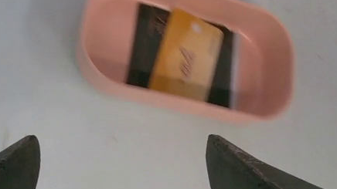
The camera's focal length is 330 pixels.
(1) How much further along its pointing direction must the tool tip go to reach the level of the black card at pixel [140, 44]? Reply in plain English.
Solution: 14 cm.
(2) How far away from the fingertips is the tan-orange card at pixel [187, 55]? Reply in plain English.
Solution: Approximately 17 cm.
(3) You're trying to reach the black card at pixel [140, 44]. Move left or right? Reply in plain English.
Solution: Easy: right.
